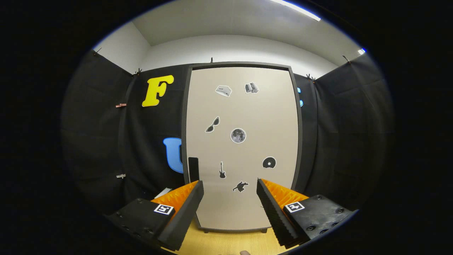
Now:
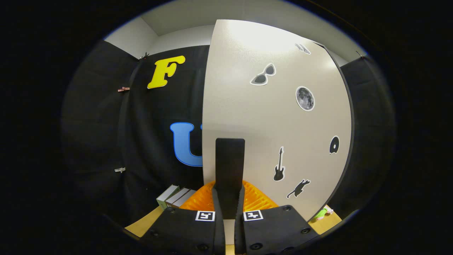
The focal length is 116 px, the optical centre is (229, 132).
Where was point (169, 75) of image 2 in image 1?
[160, 94]
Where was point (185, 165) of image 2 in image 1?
[177, 172]
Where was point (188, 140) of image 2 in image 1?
[178, 152]
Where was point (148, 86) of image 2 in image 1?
[143, 104]
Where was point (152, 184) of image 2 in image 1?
[149, 188]
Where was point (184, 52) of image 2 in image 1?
[173, 71]
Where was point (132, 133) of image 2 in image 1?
[131, 145]
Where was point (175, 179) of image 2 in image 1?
[169, 184]
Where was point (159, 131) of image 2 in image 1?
[154, 144]
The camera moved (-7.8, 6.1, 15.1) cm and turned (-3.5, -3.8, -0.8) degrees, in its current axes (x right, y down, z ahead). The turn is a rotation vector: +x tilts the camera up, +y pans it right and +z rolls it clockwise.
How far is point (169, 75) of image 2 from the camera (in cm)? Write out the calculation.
Same point in image 1: (160, 94)
Lens distortion: too large to triangulate
Depth by eye ≈ 66.9 cm
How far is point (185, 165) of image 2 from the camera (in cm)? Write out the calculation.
Same point in image 1: (177, 172)
Lens distortion: too large to triangulate
Depth by eye ≈ 69.3 cm
